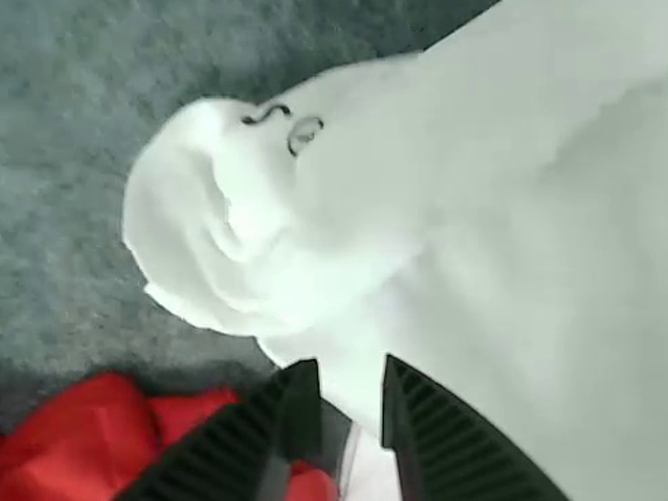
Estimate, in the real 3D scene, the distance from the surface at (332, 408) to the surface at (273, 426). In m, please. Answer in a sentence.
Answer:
A string stretched from the surface at (332, 408) to the surface at (273, 426) would measure 0.104 m.
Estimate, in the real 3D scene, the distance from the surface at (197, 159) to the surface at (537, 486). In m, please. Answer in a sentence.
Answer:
A string stretched from the surface at (197, 159) to the surface at (537, 486) would measure 0.129 m.
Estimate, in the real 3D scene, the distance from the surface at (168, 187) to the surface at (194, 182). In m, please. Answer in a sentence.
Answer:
A string stretched from the surface at (168, 187) to the surface at (194, 182) would measure 0.008 m.
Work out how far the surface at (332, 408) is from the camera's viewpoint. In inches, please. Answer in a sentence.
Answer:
The camera is separated from the surface at (332, 408) by 8.2 in.
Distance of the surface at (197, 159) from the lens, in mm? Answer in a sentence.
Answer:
The range from the camera to the surface at (197, 159) is 180 mm.
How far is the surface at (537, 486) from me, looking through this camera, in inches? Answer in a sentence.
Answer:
From the lens, the surface at (537, 486) is about 3.6 in away.
